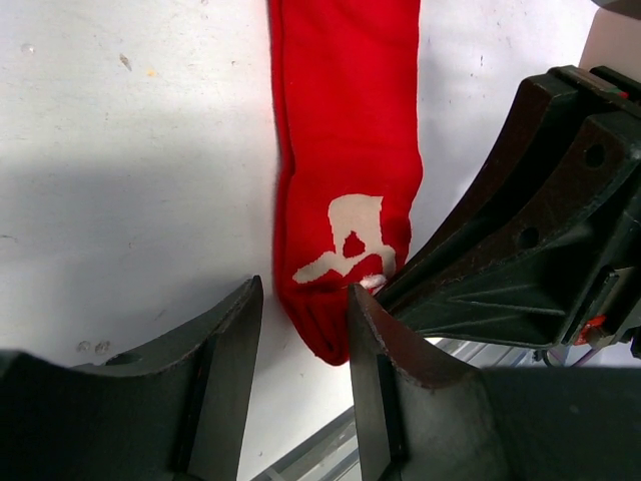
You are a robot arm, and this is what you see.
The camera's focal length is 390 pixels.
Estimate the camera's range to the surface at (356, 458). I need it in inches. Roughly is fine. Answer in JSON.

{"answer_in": 9}

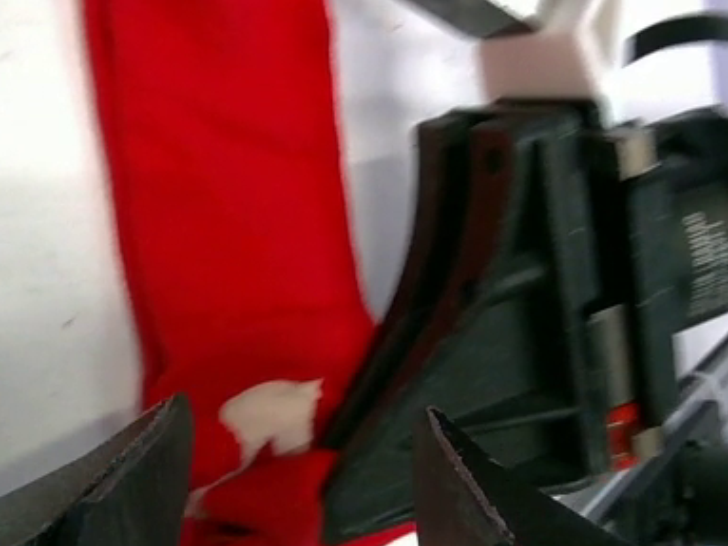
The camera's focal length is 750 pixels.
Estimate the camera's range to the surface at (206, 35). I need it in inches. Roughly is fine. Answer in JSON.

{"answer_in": 8}

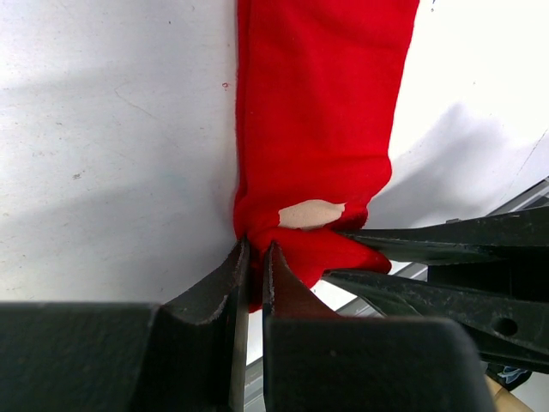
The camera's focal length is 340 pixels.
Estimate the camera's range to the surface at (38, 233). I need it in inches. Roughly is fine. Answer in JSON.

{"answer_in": 4}

